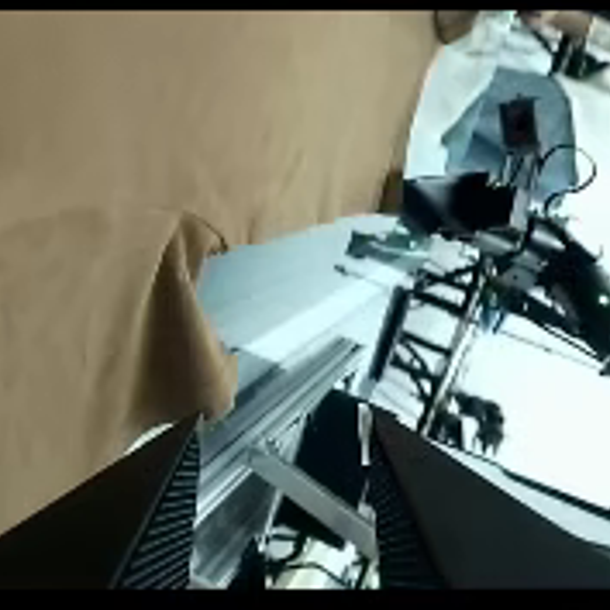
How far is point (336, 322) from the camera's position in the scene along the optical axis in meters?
0.81

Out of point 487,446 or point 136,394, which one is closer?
point 136,394

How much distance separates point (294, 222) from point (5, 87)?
0.32 metres

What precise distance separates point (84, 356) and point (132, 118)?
9.8cm

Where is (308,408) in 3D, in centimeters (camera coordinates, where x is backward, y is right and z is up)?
(-74.2, 0.3, -9.3)

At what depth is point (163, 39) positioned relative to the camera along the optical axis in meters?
0.31

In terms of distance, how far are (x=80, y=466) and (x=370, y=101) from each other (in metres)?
0.37

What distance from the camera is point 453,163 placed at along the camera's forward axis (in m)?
1.15

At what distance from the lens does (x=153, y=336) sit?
0.39m

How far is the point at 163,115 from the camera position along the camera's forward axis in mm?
327

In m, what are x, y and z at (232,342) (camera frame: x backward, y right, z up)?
(-0.566, -0.050, -0.026)

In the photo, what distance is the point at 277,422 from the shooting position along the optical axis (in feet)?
2.21

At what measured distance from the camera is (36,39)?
23.9 centimetres

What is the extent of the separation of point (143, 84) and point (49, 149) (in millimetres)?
55

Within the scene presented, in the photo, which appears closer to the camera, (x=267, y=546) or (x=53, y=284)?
(x=53, y=284)

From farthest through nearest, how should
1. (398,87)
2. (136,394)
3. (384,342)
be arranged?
1. (384,342)
2. (398,87)
3. (136,394)

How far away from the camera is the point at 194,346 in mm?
428

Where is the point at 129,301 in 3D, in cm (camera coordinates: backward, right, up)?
(-35.5, -7.6, 0.1)

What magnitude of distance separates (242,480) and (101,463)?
0.800 ft

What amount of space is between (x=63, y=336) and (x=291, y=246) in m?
0.34

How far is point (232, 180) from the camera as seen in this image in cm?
42.0

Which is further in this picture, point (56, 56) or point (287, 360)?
point (287, 360)

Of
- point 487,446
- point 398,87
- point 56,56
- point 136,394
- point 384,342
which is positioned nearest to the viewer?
point 56,56
